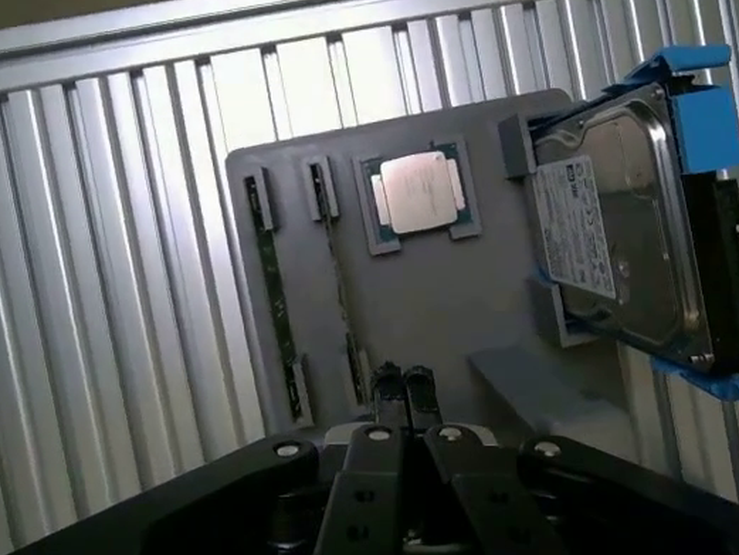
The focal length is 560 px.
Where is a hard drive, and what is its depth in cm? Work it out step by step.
Pixel: (633, 233)
Opposite edges: (618, 98), (661, 357)
Size in the image = sqrt((661 - 618)**2 + (357 - 98)**2) = 263 px
True size ~ 9.8 cm
Distance = focal length * true size / size in the image = 560 * 9.8 / 263 = 20.9 cm
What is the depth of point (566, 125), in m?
0.256
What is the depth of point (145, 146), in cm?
33.1
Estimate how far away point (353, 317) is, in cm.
32.4
